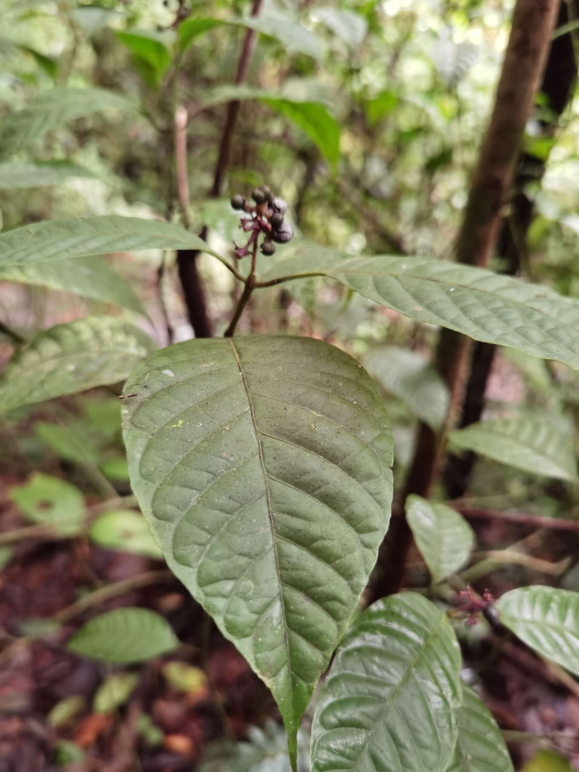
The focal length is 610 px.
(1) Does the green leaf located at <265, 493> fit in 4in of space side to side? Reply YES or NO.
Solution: YES
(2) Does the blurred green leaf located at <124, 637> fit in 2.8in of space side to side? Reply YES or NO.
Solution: YES
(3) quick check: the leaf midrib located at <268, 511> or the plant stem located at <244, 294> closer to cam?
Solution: Going with the leaf midrib.
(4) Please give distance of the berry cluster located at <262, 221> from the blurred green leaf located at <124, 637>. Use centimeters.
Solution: Somewhere around 32.8cm.
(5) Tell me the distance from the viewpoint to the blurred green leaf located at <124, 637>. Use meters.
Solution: Approximately 0.426m.
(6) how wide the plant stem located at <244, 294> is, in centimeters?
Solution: 0.3cm or so.
